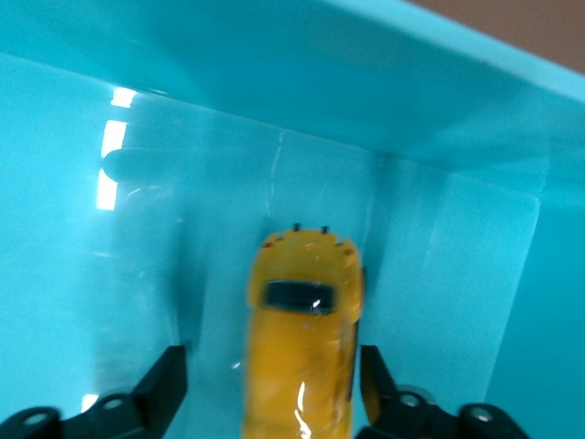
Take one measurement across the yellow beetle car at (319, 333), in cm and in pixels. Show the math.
Physical span ≈ 4.1 cm
Endpoints: (249, 331), (357, 335)
Span in the image = √((357 - 249)² + (335 - 331)²) = 108 px
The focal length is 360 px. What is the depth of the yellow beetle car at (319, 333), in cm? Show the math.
Distance from the camera = focal length × physical span / span in the image = 360 × 4.1 / 108 = 13.7 cm
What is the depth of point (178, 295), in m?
0.150
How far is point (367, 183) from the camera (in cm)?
16.1
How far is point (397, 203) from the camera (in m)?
0.167
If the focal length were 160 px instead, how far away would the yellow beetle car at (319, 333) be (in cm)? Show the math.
Distance from the camera = focal length × physical span / span in the image = 160 × 4.1 / 108 = 6.1 cm
